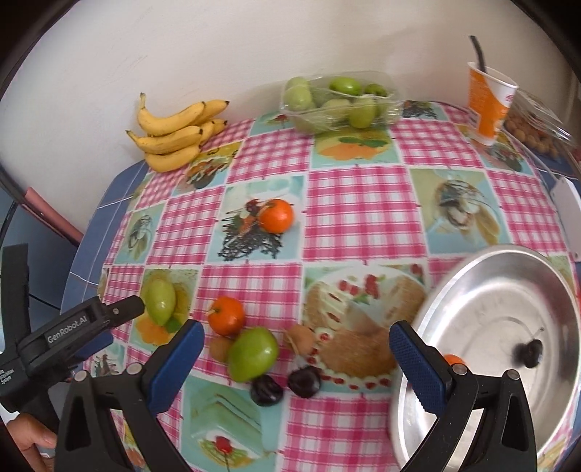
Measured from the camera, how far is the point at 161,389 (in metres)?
0.061

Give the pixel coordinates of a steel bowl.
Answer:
(487, 291)

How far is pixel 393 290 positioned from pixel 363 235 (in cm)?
6.3

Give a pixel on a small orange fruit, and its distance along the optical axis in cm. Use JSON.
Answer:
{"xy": [454, 359], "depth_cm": 11.7}

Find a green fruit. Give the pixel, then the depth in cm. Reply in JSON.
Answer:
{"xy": [252, 354], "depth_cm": 16.0}

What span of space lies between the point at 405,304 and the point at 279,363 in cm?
12.2

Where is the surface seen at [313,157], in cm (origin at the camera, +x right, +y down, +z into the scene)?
(2.5, -12.9, 27.5)

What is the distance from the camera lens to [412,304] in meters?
0.171

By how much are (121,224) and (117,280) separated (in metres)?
0.147

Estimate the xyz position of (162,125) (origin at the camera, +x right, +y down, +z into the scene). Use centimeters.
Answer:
(-25.7, -25.3, 32.3)

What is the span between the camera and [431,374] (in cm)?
6.4

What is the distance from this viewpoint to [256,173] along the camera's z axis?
0.963 ft

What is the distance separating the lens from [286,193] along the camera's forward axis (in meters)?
0.263

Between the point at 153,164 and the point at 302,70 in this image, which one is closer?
the point at 302,70

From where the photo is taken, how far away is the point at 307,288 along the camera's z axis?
205 mm

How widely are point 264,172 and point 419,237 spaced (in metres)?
0.212

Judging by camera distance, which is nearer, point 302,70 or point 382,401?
point 382,401

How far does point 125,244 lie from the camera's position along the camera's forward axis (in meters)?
0.332

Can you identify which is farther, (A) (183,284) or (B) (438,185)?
(A) (183,284)

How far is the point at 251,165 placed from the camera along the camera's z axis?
304mm

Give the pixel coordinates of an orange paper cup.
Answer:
[488,105]
